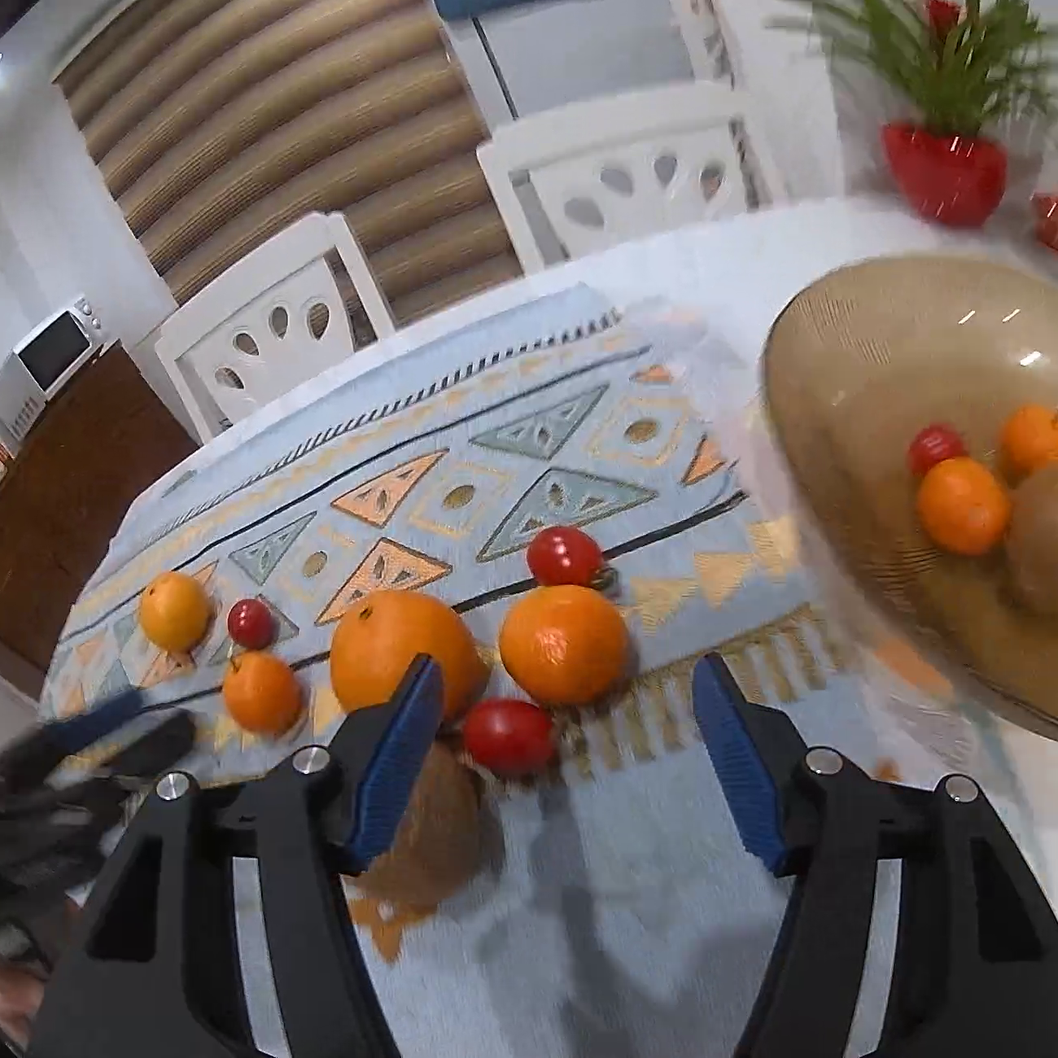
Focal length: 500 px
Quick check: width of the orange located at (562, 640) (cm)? Something like 4.3cm.
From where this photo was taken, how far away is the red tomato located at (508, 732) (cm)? Looks like 15.2cm.
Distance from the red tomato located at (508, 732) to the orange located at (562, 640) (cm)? That's roughly 3.5cm.
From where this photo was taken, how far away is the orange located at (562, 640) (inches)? The depth is 6.3in.
